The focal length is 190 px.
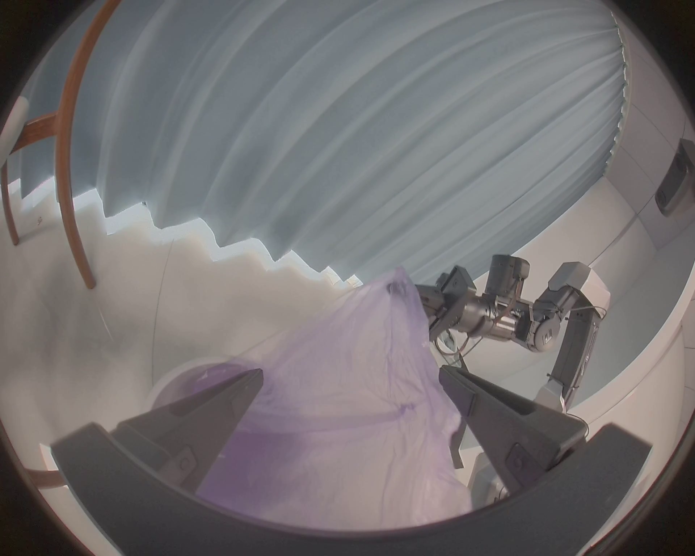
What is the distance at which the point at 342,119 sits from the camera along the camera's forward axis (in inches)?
15.48

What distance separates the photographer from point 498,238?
3.619 ft

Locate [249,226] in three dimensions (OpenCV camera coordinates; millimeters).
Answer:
(-330, -173, 573)

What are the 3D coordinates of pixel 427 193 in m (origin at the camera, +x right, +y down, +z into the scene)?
(0.310, -0.335, 0.667)

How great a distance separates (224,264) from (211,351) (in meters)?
0.290

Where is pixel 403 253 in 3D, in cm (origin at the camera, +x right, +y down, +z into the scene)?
(29.9, -13.2, 98.9)

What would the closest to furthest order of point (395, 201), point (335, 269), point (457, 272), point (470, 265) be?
point (457, 272)
point (395, 201)
point (335, 269)
point (470, 265)

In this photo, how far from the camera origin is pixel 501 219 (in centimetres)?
90.3

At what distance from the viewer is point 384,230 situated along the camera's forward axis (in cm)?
79.7

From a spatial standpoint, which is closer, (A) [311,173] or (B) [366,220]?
(A) [311,173]

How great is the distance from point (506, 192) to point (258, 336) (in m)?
1.272

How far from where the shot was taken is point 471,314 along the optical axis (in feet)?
0.687

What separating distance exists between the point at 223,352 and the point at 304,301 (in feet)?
1.231

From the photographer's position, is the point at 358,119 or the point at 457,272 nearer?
the point at 457,272

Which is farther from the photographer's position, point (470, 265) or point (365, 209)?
point (470, 265)

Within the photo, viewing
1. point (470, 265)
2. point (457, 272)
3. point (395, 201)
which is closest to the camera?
point (457, 272)

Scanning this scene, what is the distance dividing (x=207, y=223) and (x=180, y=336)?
0.367m

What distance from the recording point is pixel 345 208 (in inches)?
26.68

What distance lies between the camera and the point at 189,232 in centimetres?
49.0

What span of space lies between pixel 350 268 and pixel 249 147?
2.200 feet

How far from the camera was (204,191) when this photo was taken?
0.432m

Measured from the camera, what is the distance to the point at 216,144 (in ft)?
1.092

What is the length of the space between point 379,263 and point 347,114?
73.6cm
